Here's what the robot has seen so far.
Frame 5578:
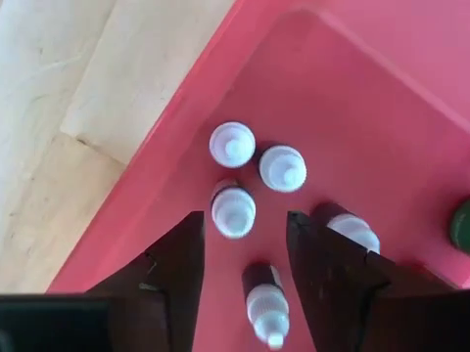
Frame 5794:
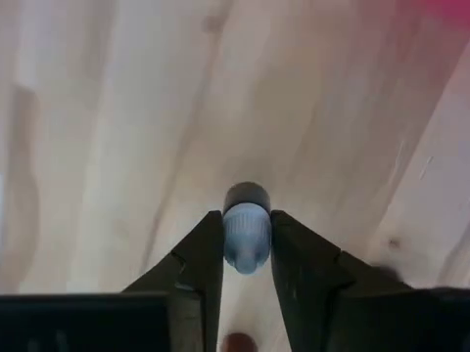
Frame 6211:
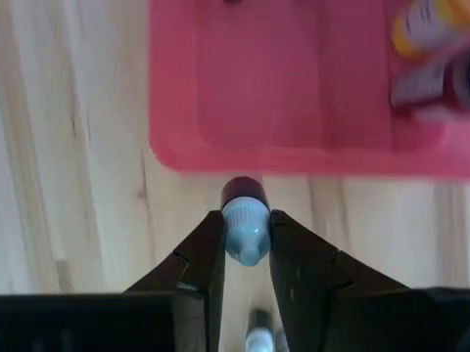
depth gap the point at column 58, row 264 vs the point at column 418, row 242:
1.4 inches
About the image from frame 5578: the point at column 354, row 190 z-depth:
6.5 inches
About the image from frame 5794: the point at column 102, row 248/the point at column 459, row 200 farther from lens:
the point at column 102, row 248
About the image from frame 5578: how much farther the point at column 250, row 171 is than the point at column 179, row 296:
3.7 inches
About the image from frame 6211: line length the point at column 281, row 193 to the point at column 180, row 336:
7.7 inches
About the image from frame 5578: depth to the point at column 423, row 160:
6.5 inches
